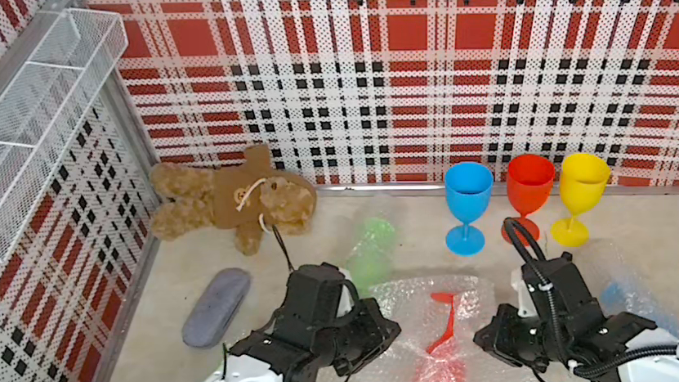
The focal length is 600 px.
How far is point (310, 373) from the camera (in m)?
0.660
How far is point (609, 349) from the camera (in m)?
0.624
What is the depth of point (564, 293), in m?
0.680
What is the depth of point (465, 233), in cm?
113.7
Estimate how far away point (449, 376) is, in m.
0.828
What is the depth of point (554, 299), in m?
0.693
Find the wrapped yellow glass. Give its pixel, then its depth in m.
(580, 194), 1.053 m
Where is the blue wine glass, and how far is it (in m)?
(465, 240), 1.146 m
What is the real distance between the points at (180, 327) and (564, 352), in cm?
66.1
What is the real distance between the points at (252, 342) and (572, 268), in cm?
36.9
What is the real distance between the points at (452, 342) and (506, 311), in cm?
11.4
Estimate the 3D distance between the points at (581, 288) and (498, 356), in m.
0.162
